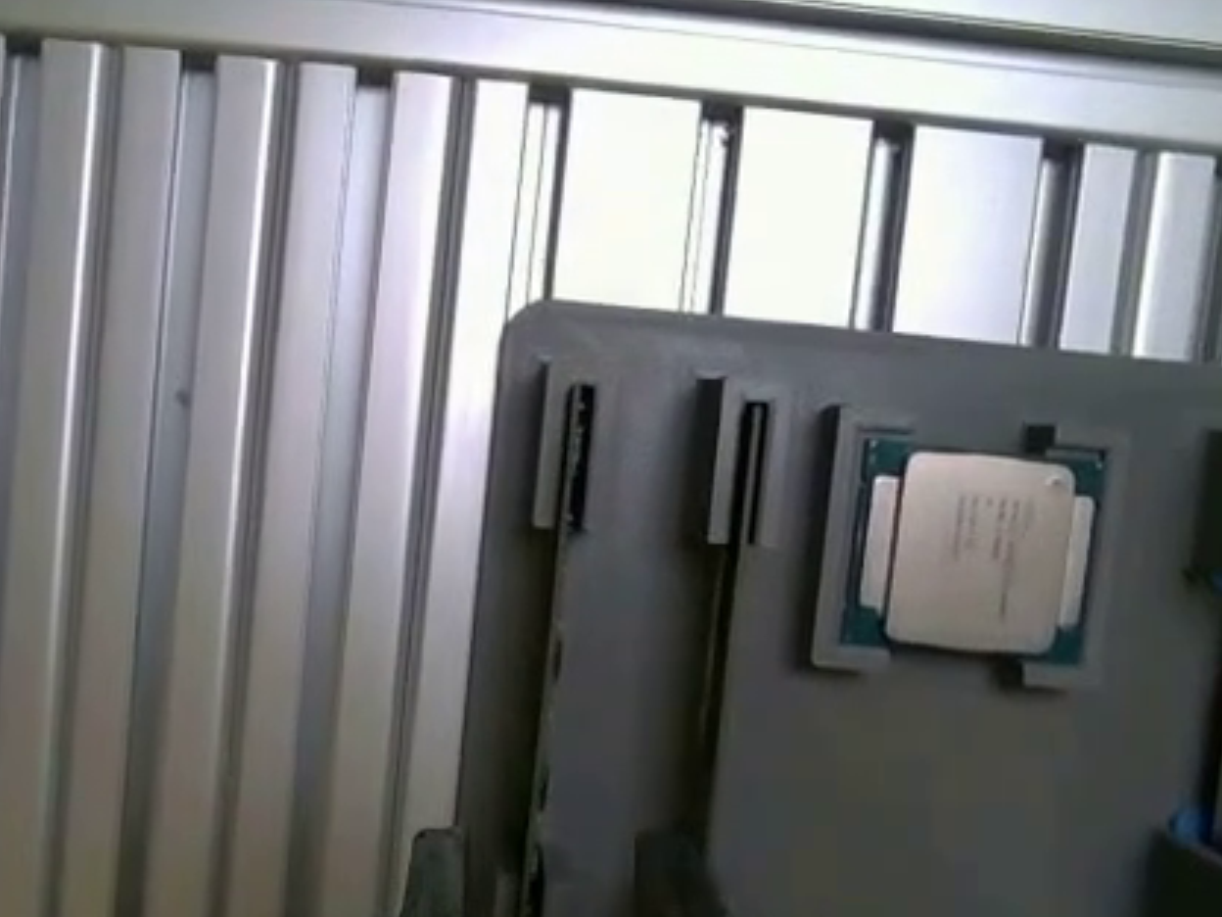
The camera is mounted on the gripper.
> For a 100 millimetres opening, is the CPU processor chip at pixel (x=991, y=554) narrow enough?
yes
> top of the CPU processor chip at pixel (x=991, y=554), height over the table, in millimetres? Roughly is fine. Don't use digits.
twenty-three millimetres
